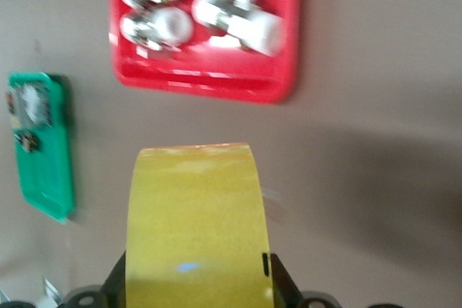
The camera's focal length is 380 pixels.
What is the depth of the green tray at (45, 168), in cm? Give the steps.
True size ≈ 33.3 cm
Edge pixels: (34, 73), (46, 213)
Size in pixels = √((46 − 34)² + (213 − 73)²) = 141 px
Depth = focal length × true size / size in pixels = 380 × 33.3 / 141 = 89.7 cm
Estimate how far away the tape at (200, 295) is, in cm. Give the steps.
True size ≈ 4.9 cm
Edge pixels: (127, 254), (266, 254)
Size in pixels = 266 − 127 = 139 px
Depth = focal length × true size / size in pixels = 380 × 4.9 / 139 = 13.4 cm
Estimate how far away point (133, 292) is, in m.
0.128
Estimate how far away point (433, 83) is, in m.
0.314
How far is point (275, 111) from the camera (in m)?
0.430
